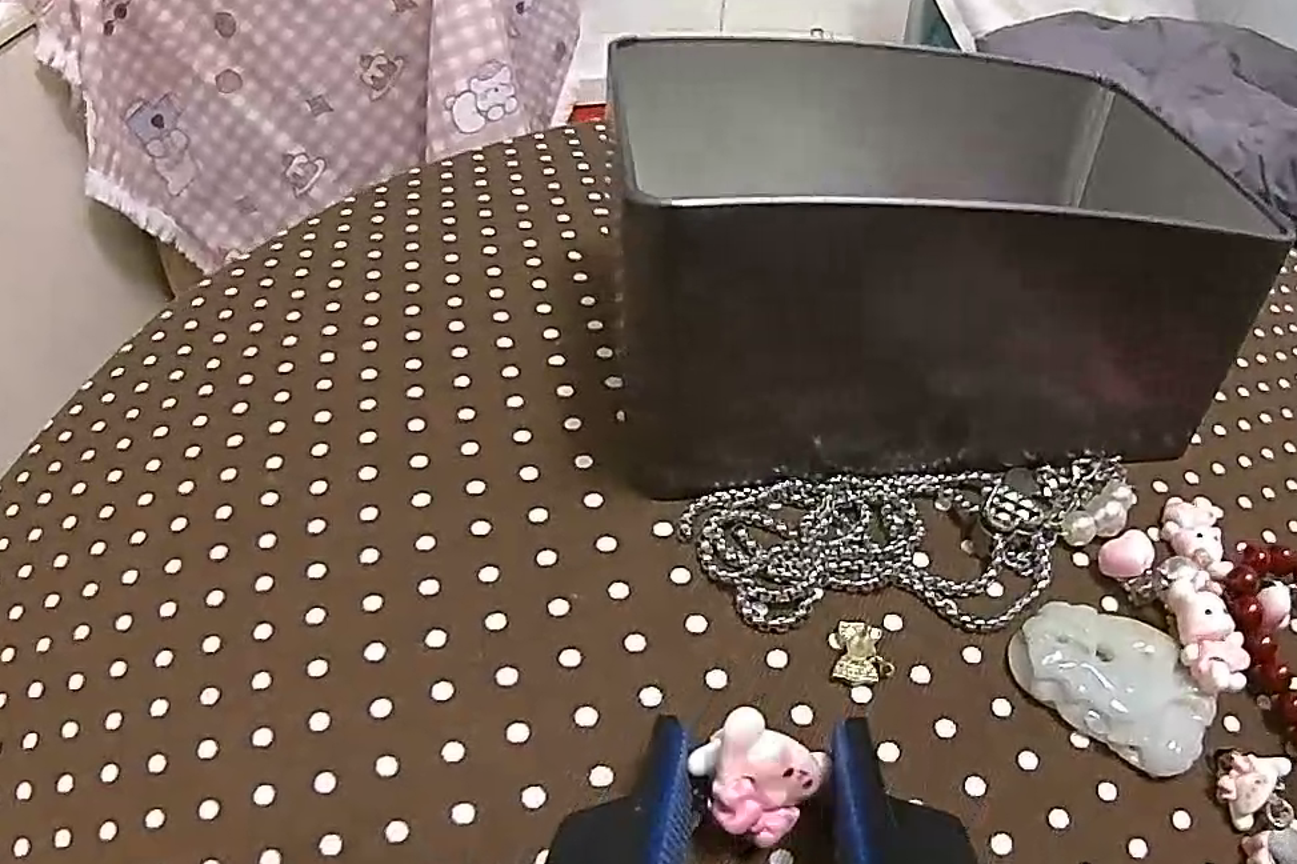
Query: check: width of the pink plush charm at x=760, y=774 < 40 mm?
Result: Yes
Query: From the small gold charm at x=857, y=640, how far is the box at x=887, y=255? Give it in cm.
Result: I'd say 6.8 cm.
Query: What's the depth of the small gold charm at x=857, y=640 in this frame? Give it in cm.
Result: Roughly 14.8 cm from the viewpoint.
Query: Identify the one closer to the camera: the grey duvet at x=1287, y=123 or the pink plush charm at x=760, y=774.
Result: The pink plush charm is closer.
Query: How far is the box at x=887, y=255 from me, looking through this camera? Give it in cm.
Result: Roughly 13.3 cm from the viewpoint.
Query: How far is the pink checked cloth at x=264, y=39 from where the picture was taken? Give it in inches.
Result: Its depth is about 24.1 in.
